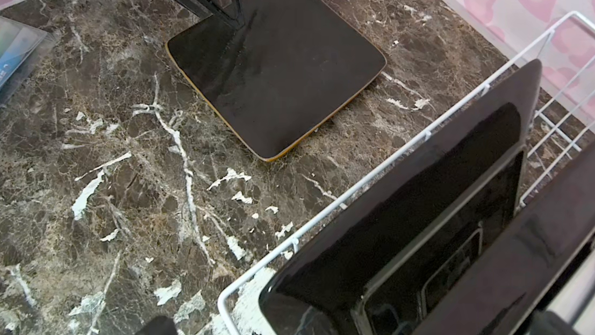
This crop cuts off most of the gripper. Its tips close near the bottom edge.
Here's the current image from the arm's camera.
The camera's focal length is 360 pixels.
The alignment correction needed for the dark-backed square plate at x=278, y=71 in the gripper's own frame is 85 mm to the left and 53 mm down.
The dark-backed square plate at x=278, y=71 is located 375 mm from the end effector's fingertips.
